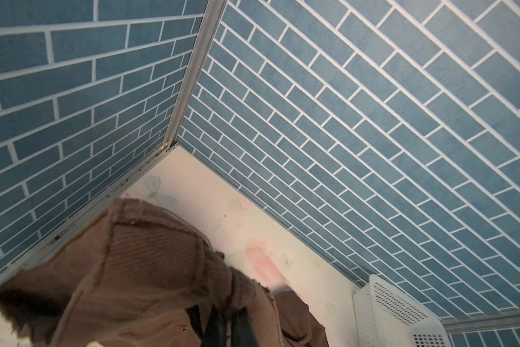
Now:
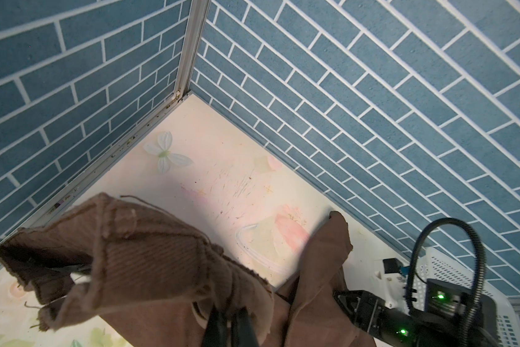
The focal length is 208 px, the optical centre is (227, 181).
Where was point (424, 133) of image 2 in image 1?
[353, 182]
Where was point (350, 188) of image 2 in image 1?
[308, 225]
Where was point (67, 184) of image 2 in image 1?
[67, 219]
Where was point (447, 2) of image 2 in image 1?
[348, 102]
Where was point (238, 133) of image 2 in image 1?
[216, 178]
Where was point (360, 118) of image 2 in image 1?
[308, 169]
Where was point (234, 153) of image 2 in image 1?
[212, 195]
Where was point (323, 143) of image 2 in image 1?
[284, 188]
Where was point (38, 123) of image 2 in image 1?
[63, 171]
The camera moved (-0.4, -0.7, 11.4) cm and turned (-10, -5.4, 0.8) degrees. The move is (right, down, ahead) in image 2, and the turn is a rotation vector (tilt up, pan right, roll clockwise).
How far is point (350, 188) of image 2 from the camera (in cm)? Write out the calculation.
Match in image 1: (308, 225)
Lens distortion: small
Corrected for the turn = (308, 225) rotated by (10, 5.4, -0.8) degrees = (330, 188)
Disparity in x = 330 − 350 = -20 px
Pixels from centre = 330 − 227 = 103 px
Depth = (focal length × move right − pixels from centre × move ahead) / disparity = (208 × (-0.4) − 103 × 11.4) / (-20) = (-83.2 − 1174.2) / (-20) = -1257.4 / (-20) = 62.9 cm
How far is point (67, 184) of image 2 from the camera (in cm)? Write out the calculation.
Match in image 1: (67, 219)
Lens distortion: small
Corrected for the turn = (67, 219) rotated by (10, 5.4, -0.8) degrees = (99, 183)
Disparity in x = 99 − 67 = 32 px
Pixels from centre = 99 − 227 = -128 px
Depth = (focal length × move right − pixels from centre × move ahead) / disparity = (208 × (-0.4) − (-128) × 11.4) / 32 = (-83.2 − (-1459.2)) / 32 = 1376 / 32 = 43.0 cm
